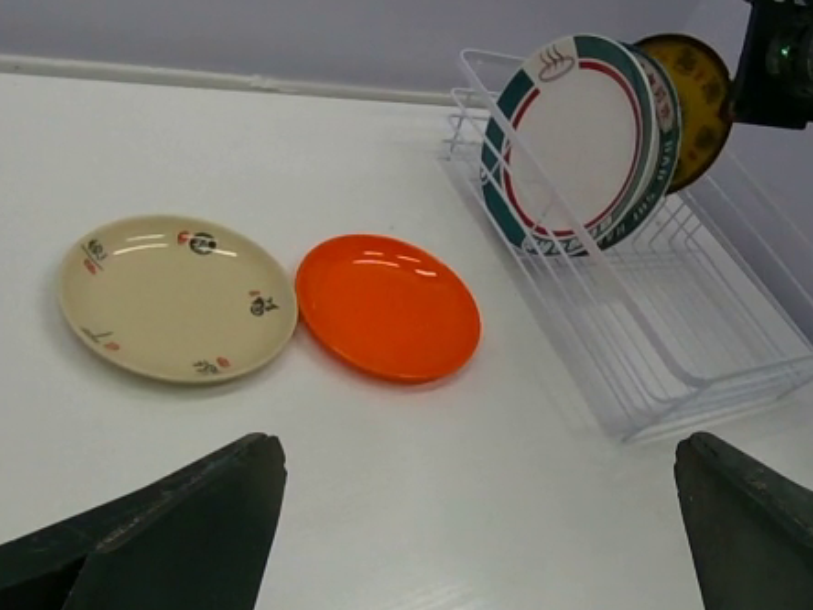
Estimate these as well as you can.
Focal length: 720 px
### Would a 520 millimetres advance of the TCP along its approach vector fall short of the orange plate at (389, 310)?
No.

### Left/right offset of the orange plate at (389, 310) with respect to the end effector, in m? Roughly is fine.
Left: 0.09 metres.

